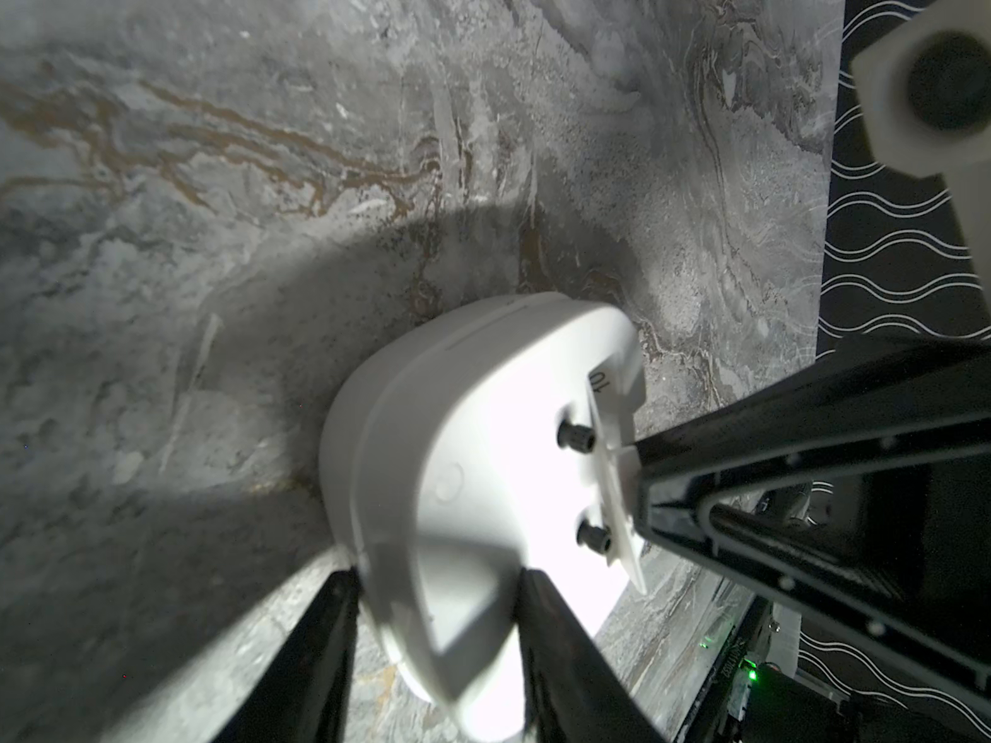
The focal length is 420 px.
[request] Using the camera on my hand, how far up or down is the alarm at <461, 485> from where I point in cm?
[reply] Up: 3.4 cm
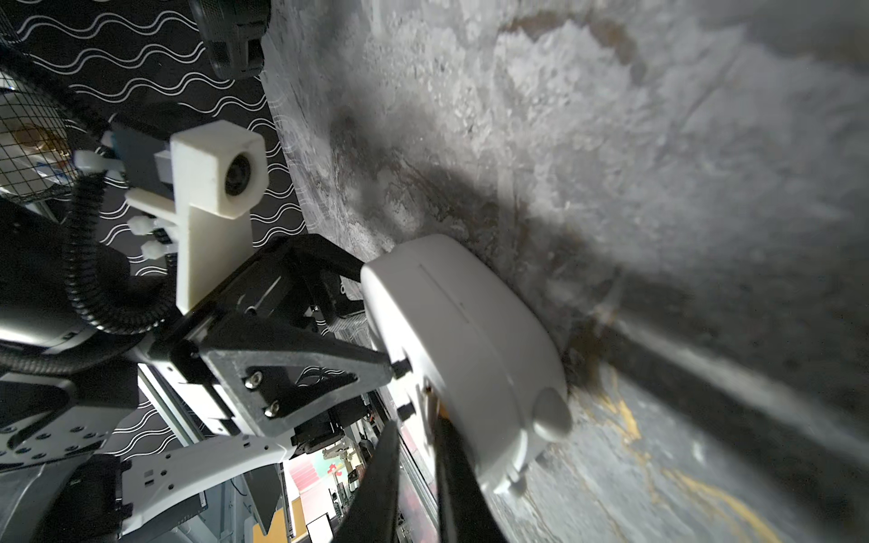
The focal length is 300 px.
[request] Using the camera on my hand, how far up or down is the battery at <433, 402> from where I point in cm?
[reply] Up: 1.0 cm
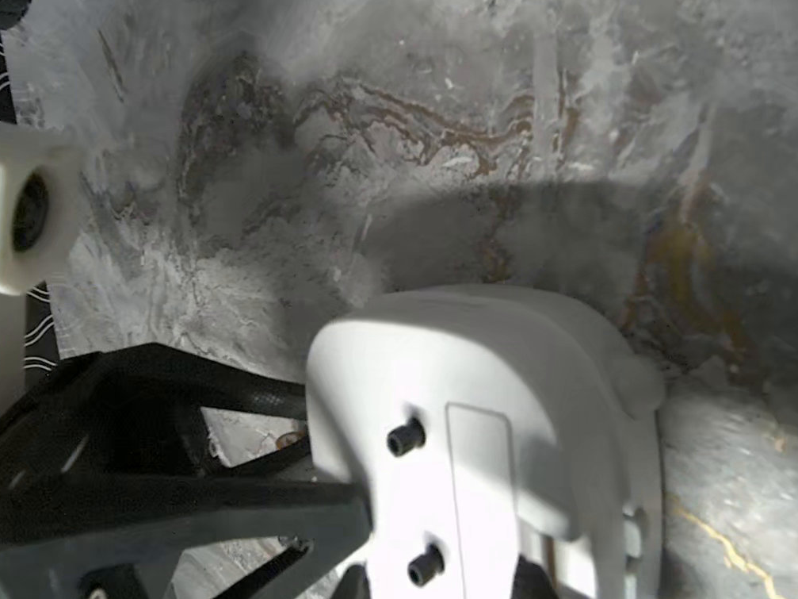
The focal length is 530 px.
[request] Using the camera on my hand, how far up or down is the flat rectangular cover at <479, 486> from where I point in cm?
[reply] Up: 0.5 cm
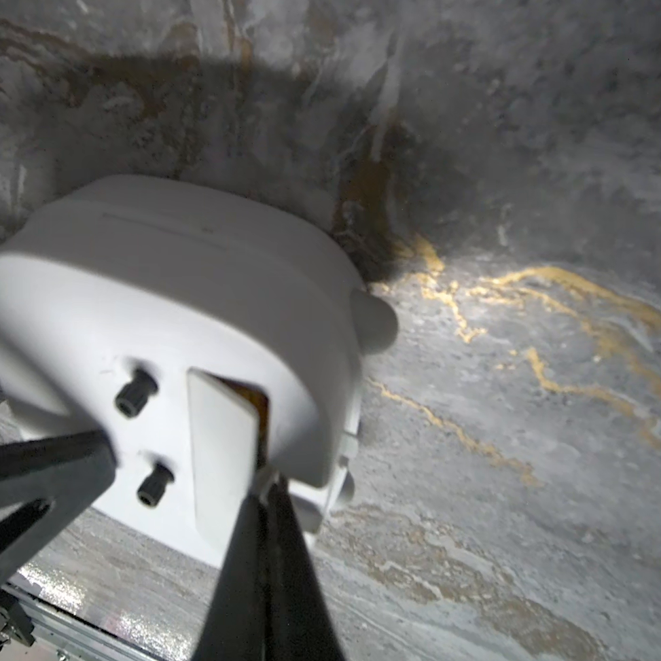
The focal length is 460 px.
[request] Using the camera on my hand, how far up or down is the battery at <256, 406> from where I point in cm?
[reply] Up: 2.6 cm
